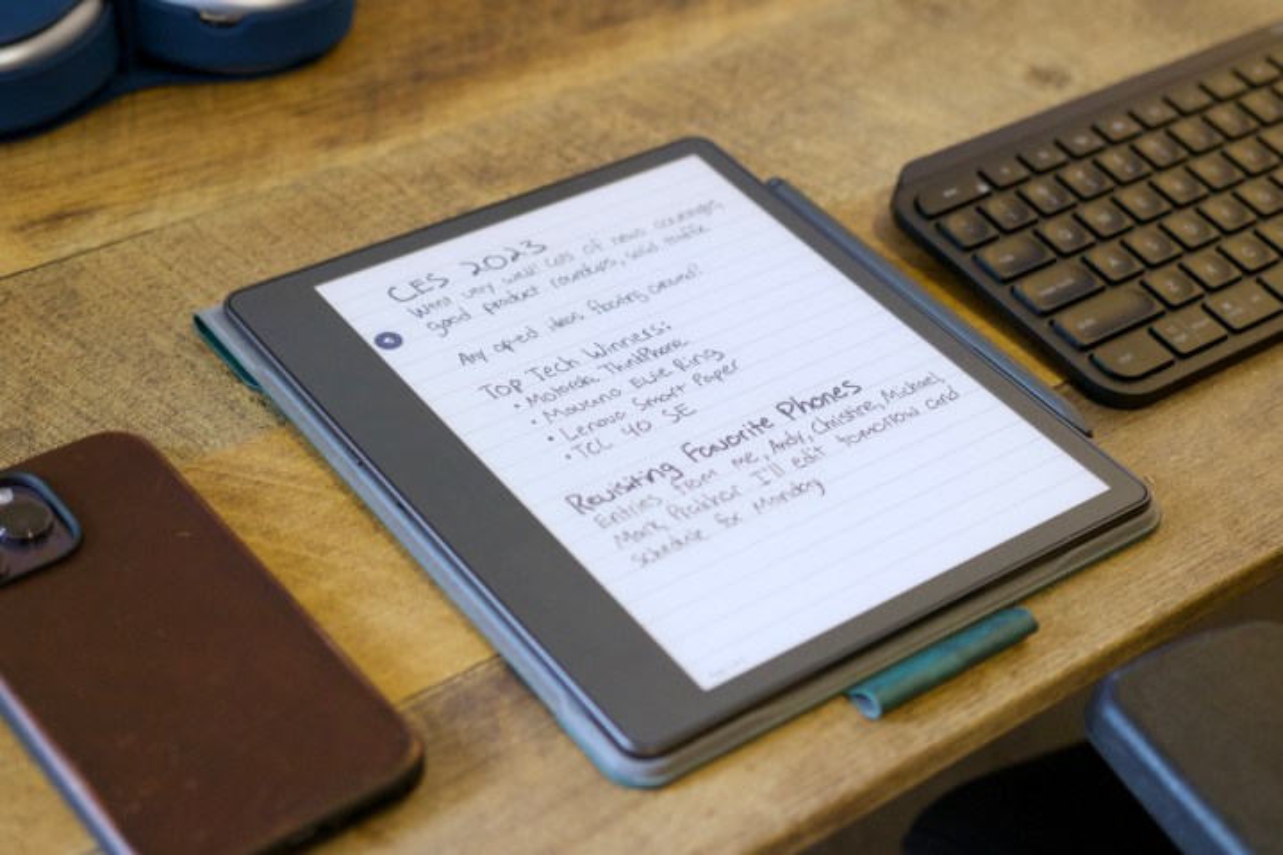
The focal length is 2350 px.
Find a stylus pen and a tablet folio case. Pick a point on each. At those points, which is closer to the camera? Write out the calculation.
Stylus pen: pixel (923, 300), depth ~ 79.5 cm
Tablet folio case: pixel (530, 655), depth ~ 66.4 cm
Depths: 66.4 < 79.5
Closer: tablet folio case
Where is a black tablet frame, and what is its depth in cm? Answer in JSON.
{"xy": [541, 561], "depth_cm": 68.0}
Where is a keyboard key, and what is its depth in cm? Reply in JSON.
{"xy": [1105, 315], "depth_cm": 78.8}
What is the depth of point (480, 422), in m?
0.718
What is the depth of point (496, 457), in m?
0.708
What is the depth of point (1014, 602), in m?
0.696
